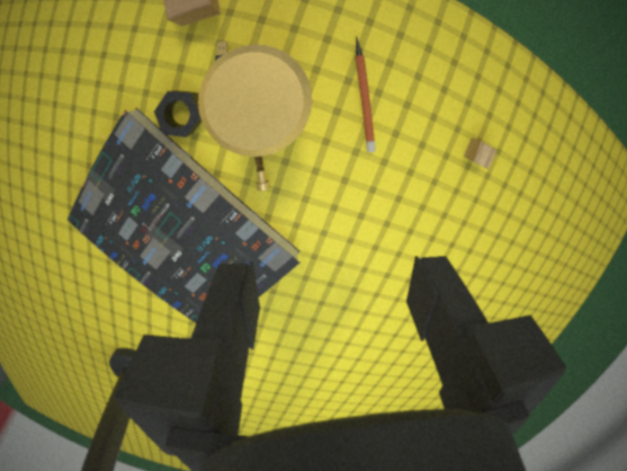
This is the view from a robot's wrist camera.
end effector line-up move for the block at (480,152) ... 15.4 centimeters right / 2.0 centimeters up
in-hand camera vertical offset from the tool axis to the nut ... 4.9 centimeters up
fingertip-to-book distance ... 20.8 centimeters
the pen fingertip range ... 18.5 centimeters
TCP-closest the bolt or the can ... the can
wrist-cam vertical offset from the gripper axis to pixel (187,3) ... 14.2 centimeters up
